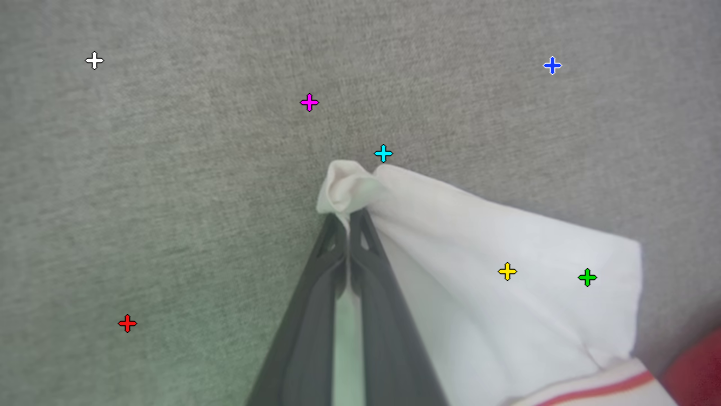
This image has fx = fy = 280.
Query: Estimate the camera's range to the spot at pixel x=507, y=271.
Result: About 4.0 inches.
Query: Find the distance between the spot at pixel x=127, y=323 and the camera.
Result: About 3.4 inches.
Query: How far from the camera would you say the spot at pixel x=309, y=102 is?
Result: About 3.4 inches.
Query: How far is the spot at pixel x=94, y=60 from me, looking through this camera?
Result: About 3.1 inches.
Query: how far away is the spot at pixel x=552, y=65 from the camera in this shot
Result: About 3.8 inches.
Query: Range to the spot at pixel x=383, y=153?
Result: About 3.6 inches.
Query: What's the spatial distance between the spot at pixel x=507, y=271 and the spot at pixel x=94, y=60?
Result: About 6.0 inches.
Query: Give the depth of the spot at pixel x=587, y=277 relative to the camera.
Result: About 4.1 inches.
